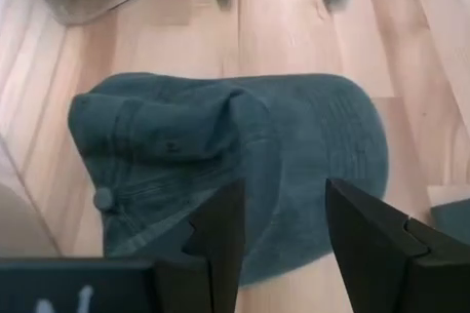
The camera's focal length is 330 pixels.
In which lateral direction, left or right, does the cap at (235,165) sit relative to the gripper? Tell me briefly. The cap at (235,165)? left.
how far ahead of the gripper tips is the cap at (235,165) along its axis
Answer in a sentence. The cap at (235,165) is 9.0 centimetres ahead.
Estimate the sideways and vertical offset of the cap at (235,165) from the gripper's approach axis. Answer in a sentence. Move the gripper 2.4 centimetres to the left and 3.1 centimetres down.
